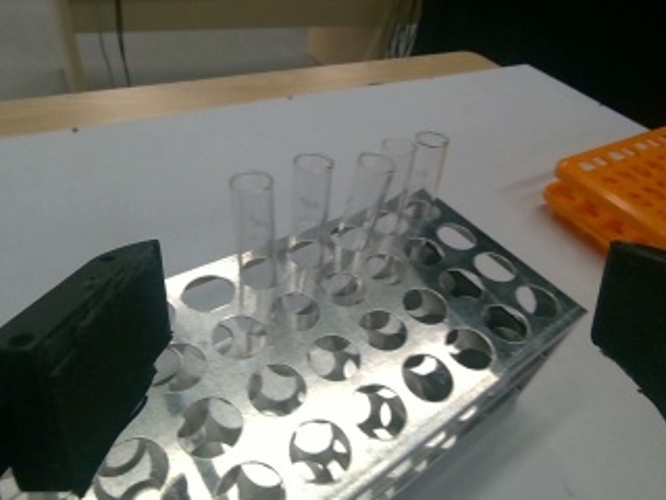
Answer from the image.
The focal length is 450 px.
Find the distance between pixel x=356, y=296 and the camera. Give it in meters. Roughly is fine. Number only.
0.18
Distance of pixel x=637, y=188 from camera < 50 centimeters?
yes
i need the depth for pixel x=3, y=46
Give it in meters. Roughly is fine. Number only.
1.94
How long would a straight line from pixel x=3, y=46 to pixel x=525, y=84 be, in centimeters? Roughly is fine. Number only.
226
